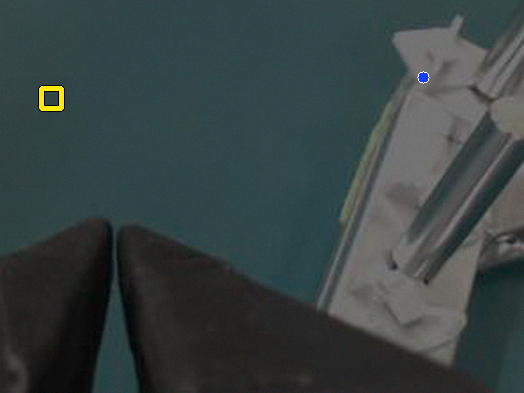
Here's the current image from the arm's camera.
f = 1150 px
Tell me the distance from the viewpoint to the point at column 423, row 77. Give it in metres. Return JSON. {"value_m": 0.310}
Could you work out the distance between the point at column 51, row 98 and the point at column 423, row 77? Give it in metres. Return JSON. {"value_m": 0.101}
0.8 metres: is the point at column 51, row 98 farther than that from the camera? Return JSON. {"value": false}
